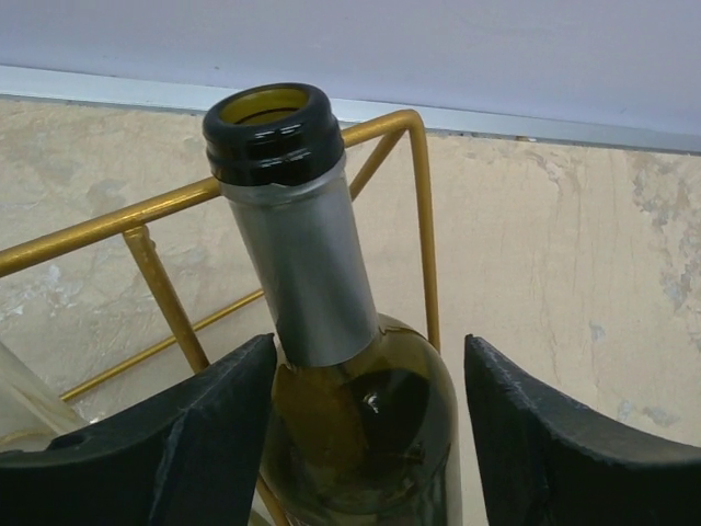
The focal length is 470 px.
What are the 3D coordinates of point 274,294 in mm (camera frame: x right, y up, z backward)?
(-19, -8, -120)

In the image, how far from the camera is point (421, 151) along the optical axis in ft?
0.475

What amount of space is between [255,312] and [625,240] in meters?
0.348

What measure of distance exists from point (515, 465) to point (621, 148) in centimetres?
49.0

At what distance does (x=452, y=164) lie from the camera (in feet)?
1.297

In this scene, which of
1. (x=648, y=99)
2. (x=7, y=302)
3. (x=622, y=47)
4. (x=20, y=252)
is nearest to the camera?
(x=20, y=252)

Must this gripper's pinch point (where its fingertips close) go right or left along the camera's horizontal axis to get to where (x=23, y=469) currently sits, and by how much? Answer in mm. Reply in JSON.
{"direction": "left", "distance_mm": 38}

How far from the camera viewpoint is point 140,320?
0.989 feet

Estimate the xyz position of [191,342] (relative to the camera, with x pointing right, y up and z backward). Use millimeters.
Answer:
(-44, -22, -135)

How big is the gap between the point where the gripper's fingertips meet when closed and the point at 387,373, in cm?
1.3

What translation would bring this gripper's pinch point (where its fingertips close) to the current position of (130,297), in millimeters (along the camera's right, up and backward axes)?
(-141, 4, -155)

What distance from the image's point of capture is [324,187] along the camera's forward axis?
10.2 centimetres

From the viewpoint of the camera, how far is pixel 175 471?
0.268 ft

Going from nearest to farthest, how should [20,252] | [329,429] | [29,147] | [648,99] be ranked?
[20,252], [329,429], [29,147], [648,99]

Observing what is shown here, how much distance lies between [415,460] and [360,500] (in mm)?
20

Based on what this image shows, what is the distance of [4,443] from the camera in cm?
26.8

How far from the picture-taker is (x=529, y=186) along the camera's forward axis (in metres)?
0.412

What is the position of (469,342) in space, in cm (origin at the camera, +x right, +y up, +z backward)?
(3.5, -2.4, -13.7)

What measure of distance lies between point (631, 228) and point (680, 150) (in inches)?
6.24

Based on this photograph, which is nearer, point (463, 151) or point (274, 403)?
point (274, 403)

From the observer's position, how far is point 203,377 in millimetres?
108

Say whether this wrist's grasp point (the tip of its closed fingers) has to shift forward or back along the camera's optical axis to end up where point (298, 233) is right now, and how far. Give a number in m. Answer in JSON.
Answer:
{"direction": "back", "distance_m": 0.042}

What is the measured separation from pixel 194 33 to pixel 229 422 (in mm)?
299

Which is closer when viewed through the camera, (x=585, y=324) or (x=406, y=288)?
(x=406, y=288)

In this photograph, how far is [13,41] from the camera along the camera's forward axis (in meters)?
0.320

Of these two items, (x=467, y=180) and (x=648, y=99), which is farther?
(x=648, y=99)

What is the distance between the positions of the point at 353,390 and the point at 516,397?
0.181 ft
